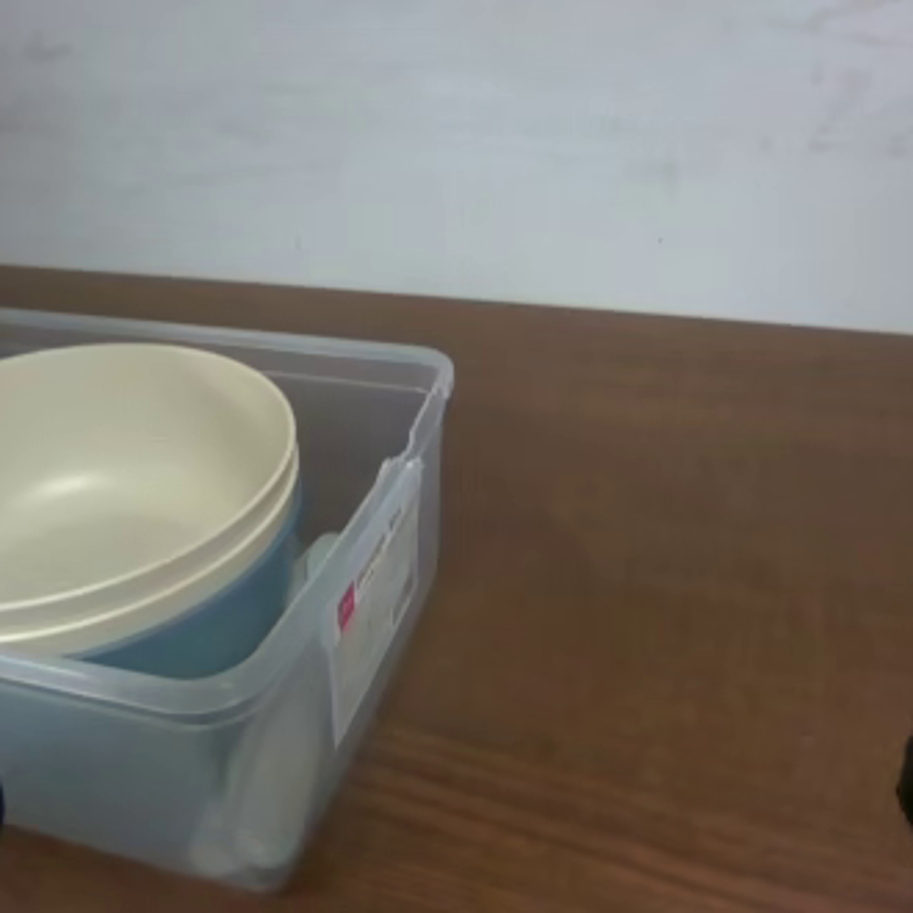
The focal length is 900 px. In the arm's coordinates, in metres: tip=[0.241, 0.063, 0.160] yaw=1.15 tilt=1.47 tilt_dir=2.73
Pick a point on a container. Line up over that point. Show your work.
Container: pixel (170, 770)
Going straight down, the gripper lands: below the image
Error right in the image ≈ -0.072 m
Error up in the image ≈ 0.089 m
Image right, in the arm's axes = (cos(yaw), sin(yaw)) = (cos(1.15), sin(1.15)) = (0.408, 0.913)
Image up, in the arm's axes = (-sin(yaw), cos(yaw)) = (-0.913, 0.408)
Move = error right × image right + error up × image up = -0.072 × (0.408, 0.913) + 0.089 × (-0.913, 0.408) = (-0.111, -0.029) m
New position = tip + move = (0.241, 0.063) + (-0.111, -0.029) = (0.130, 0.034) m
Distance to move = √((-0.111)² + (-0.029)²) = 0.115 m
Lined up before moving (within 0.02 m)? 0.115 ≥ 0.02, so no
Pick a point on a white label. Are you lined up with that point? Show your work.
White label: pixel (347, 629)
Going straight down, the gripper lands: below the image
Error right in the image ≈ -0.030 m
Error up in the image ≈ 0.135 m
Image right, in the arm's axes = (cos(yaw), sin(yaw)) = (cos(1.15), sin(1.15)) = (0.408, 0.913)
Image up, in the arm's axes = (-sin(yaw), cos(yaw)) = (-0.913, 0.408)
Move = error right × image right + error up × image up = -0.030 × (0.408, 0.913) + 0.135 × (-0.913, 0.408) = (-0.135, 0.028) m
New position = tip + move = (0.241, 0.063) + (-0.135, 0.028) = (0.106, 0.091) m
Distance to move = √((-0.135)² + 0.028²) = 0.138 m
Lined up (within 0.02 m)? 0.138 ≥ 0.02, so no
